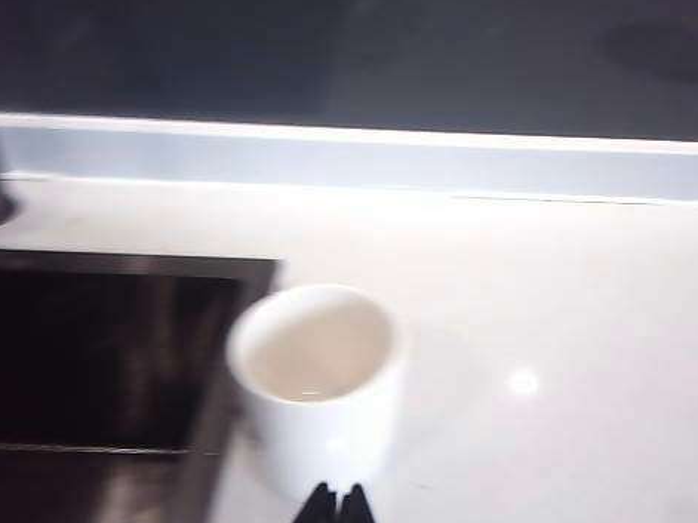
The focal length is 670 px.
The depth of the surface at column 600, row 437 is 402 mm.
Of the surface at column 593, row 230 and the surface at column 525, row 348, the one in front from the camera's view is the surface at column 525, row 348.
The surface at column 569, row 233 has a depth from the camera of 557 mm.
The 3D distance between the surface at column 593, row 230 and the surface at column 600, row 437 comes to 214 mm.
